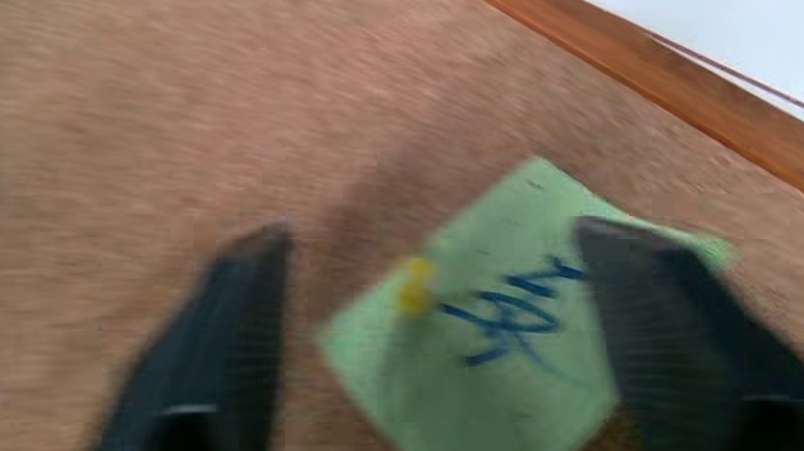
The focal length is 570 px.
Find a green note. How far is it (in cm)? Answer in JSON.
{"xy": [529, 367], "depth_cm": 10.9}
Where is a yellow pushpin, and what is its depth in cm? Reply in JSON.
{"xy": [416, 282], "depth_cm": 12.0}
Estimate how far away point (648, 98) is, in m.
0.145
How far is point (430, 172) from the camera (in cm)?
13.6
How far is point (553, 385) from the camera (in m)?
0.107
